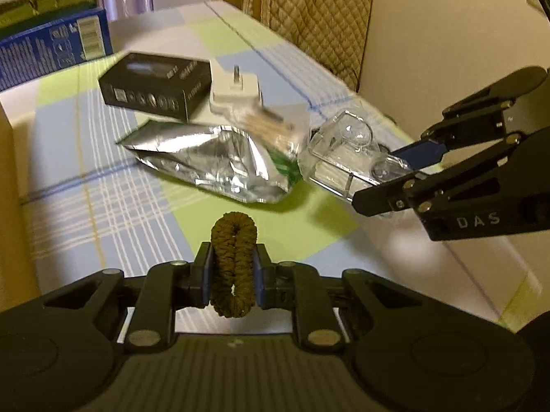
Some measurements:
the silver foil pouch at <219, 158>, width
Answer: Approximately 6.2 cm
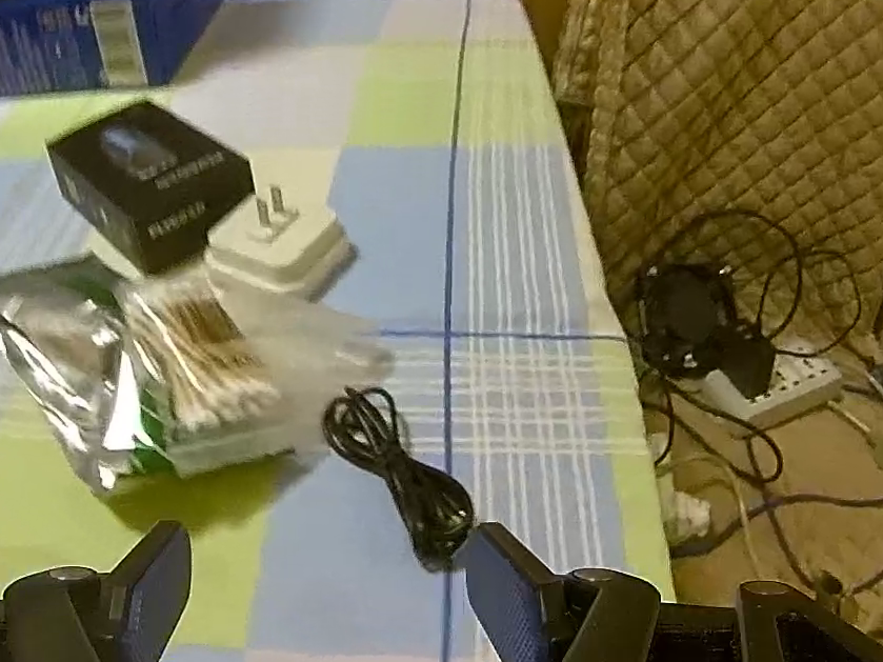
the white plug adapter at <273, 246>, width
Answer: Approximately 4.8 cm
